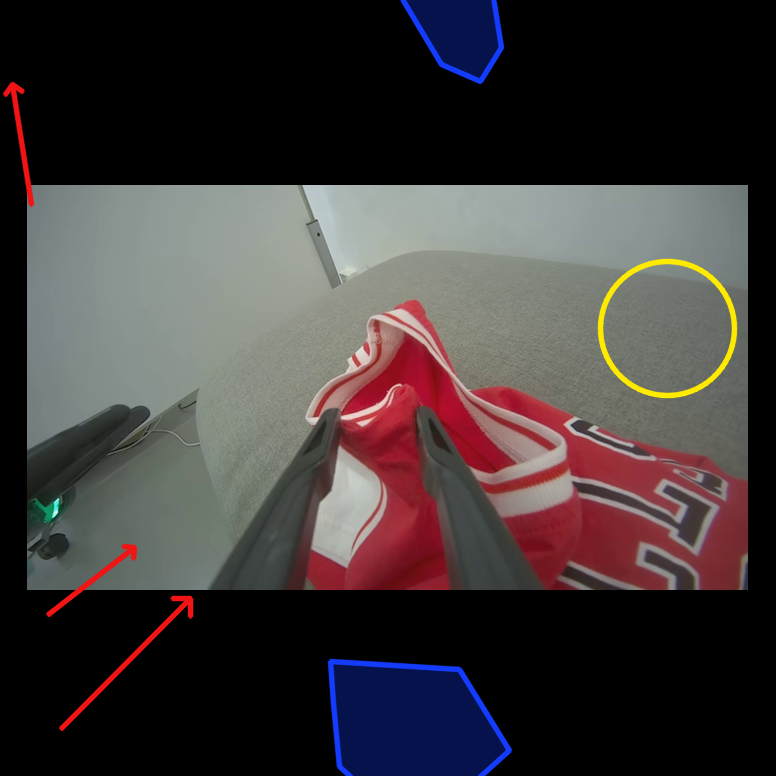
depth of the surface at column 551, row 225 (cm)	44
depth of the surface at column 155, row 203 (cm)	67
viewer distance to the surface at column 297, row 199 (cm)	84
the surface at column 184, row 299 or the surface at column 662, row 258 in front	surface at column 662, row 258
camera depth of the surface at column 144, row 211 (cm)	66
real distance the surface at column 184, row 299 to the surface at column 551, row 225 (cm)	93
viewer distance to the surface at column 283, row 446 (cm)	25
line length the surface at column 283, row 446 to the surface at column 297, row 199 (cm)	93
